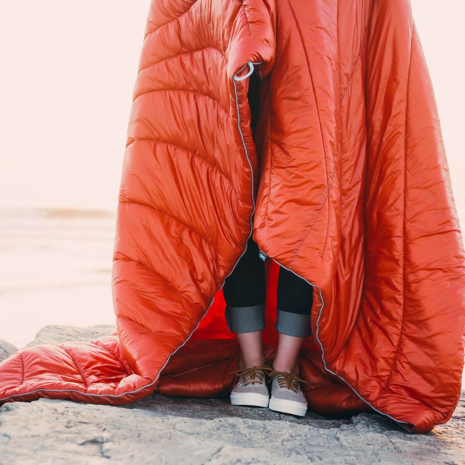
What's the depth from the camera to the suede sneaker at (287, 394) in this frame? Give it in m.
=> about 2.01 metres
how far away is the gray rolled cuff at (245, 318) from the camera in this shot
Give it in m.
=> about 2.07 metres
